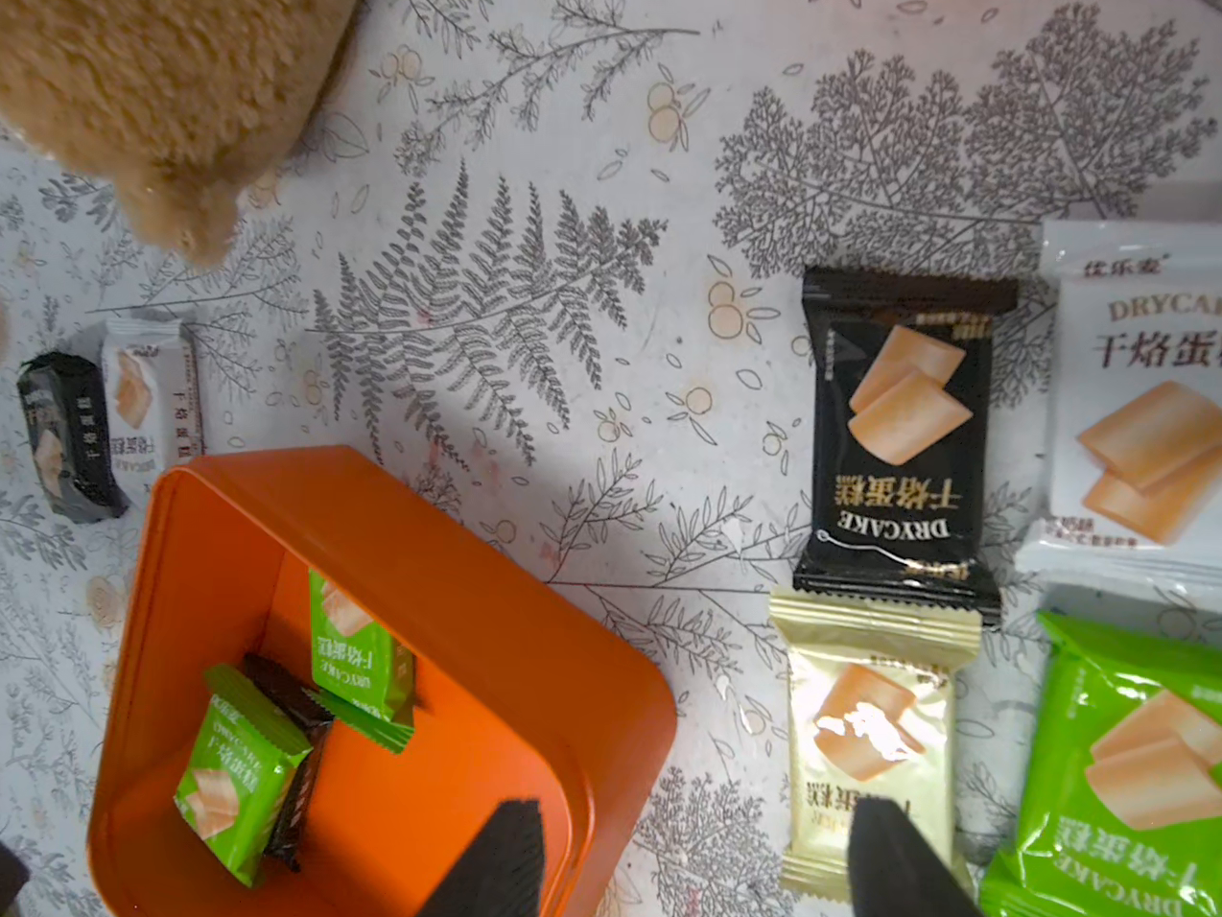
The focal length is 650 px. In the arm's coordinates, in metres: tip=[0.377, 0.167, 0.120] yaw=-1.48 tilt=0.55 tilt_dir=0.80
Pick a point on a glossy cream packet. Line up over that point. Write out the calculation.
Glossy cream packet: at (873, 656)
Where the gripper would land: (817, 652)
Gap right in the image ≈ 0.015 m
Gap up in the image ≈ 0.002 m
Image right, in the arm's axes = (cos(yaw), sin(yaw)) = (cos(-1.48), sin(-1.48)) = (0.091, -0.996)
Image up, in the arm's axes = (-sin(yaw), cos(yaw)) = (0.996, 0.091)
Move = gap right × image right + gap up × image up = 0.015 × (0.091, -0.996) + 0.002 × (0.996, 0.091) = (0.003, -0.015) m
Goal = tip + move = (0.377, 0.167) + (0.003, -0.015) = (0.380, 0.152) m
Length of the move = √(0.003² + (-0.015)²) = 0.015 m
Already lined up (within 0.02 m)? 0.015 < 0.02, so yes
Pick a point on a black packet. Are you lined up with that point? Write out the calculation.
Black packet: at (899, 517)
Where the gripper would land: (817, 652)
Gap right in the image ≈ 0.020 m
Gap up in the image ≈ 0.035 m
Image right, in the arm's axes = (cos(yaw), sin(yaw)) = (cos(-1.48), sin(-1.48)) = (0.091, -0.996)
Image up, in the arm's axes = (-sin(yaw), cos(yaw)) = (0.996, 0.091)
Move = gap right × image right + gap up × image up = 0.020 × (0.091, -0.996) + 0.035 × (0.996, 0.091) = (0.037, -0.017) m
Goal = tip + move = (0.377, 0.167) + (0.037, -0.017) = (0.414, 0.150) m
Length of the move = √(0.037² + (-0.017)²) = 0.041 m
Lined up (within 0.02 m)? 0.041 ≥ 0.02, so no
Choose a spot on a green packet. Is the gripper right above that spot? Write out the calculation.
Green packet: at (1110, 881)
Where the gripper would land: (817, 652)
Gap right in the image ≈ 0.071 m
Gap up in the image ≈ -0.045 m
Image right, in the arm's axes = (cos(yaw), sin(yaw)) = (cos(-1.48), sin(-1.48)) = (0.091, -0.996)
Image up, in the arm's axes = (-sin(yaw), cos(yaw)) = (0.996, 0.091)
Move = gap right × image right + gap up × image up = 0.071 × (0.091, -0.996) + (-0.045) × (0.996, 0.091) = (-0.038, -0.075) m
Goal = tip + move = (0.377, 0.167) + (-0.038, -0.075) = (0.339, 0.092) m
Length of the move = √((-0.038)² + (-0.075)²) = 0.084 m
Lined up (within 0.02 m)? 0.084 ≥ 0.02, so no
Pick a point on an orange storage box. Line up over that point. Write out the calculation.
Orange storage box: at (547, 717)
Where the gripper would land: (817, 652)
Gap right in the image ≈ -0.066 m
Gap up in the image ≈ -0.016 m
Image right, in the arm's axes = (cos(yaw), sin(yaw)) = (cos(-1.48), sin(-1.48)) = (0.091, -0.996)
Image up, in the arm's axes = (-sin(yaw), cos(yaw)) = (0.996, 0.091)
Move = gap right × image right + gap up × image up = -0.066 × (0.091, -0.996) + (-0.016) × (0.996, 0.091) = (-0.022, 0.064) m
Goal = tip + move = (0.377, 0.167) + (-0.022, 0.064) = (0.355, 0.231) m
Length of the move = √((-0.022)² + 0.064²) = 0.068 m
Already lined up (within 0.02 m)? 0.068 ≥ 0.02, so no
